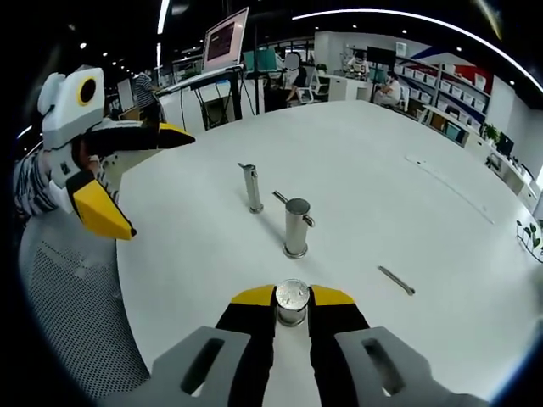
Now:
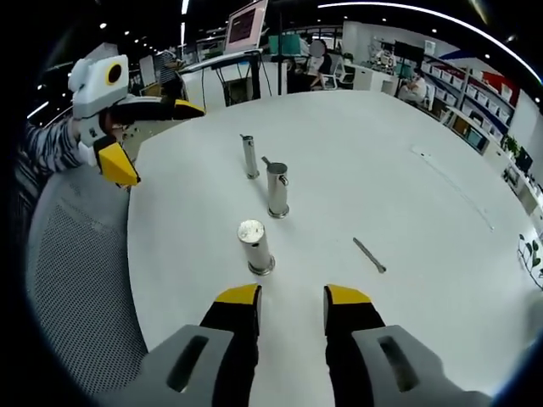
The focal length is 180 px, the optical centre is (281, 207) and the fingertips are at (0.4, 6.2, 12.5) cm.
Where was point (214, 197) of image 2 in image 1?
[216, 240]
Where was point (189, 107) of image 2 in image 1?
[176, 131]
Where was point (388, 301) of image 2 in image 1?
[419, 320]
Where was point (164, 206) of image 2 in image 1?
[160, 254]
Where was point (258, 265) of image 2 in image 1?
[292, 320]
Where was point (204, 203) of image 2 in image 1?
[206, 247]
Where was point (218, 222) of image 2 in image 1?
[228, 271]
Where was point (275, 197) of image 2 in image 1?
[294, 237]
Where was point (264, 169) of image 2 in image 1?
[278, 206]
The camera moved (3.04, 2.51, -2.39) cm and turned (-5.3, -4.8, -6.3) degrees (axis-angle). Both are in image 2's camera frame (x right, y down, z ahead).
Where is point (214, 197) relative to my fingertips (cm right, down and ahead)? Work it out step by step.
Same point in image 1: (216, 240)
Lens distortion: too large to triangulate
Depth ≈ 23.1 cm
Right of the camera ≈ -9.1 cm
Down from the camera ≈ -1.3 cm
Offset = (right, down, depth) - fingertips = (-9.1, -1.3, 23.1) - (0.4, 6.2, 12.5) = (-9.5, -7.5, 10.6) cm
Would closing now pinch that exact spot? no
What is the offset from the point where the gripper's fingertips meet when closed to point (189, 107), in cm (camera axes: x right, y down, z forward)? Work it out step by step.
Same point in image 1: (176, 131)
Lens distortion: too large to triangulate
Depth ≈ 19.3 cm
Right of the camera ≈ -12.5 cm
Down from the camera ≈ -13.6 cm
Offset = (right, down, depth) - fingertips = (-12.5, -13.6, 19.3) - (0.4, 6.2, 12.5) = (-12.9, -19.8, 6.8) cm
Would closing now pinch that exact spot? no
